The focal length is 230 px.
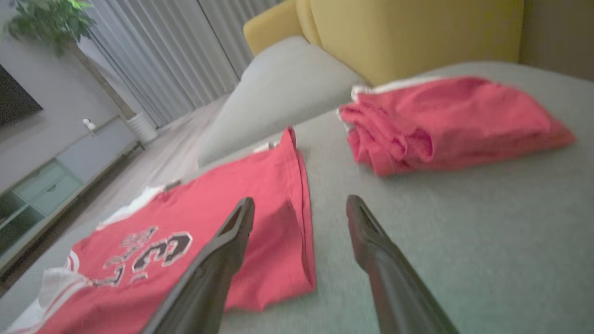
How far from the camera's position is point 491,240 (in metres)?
0.15

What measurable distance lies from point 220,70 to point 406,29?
3.67m

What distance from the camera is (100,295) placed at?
0.23 m

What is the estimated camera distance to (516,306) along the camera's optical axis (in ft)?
0.40

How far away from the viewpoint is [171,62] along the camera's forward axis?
3.40 meters

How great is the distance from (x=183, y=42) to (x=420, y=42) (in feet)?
12.56

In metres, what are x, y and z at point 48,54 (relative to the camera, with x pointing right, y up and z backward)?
(-2.803, 1.480, -2.384)

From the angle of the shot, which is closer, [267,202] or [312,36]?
[267,202]

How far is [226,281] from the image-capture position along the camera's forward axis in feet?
0.25

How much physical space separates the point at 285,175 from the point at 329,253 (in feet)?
0.40

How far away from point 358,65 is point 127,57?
408.0 cm

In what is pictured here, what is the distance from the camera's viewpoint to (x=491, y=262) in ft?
0.46

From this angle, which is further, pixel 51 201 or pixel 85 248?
pixel 51 201

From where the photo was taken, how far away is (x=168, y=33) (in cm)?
317.8

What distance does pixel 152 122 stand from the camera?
12.899ft

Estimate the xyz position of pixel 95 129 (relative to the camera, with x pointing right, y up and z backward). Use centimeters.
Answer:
(-213.9, 59.8, -235.9)
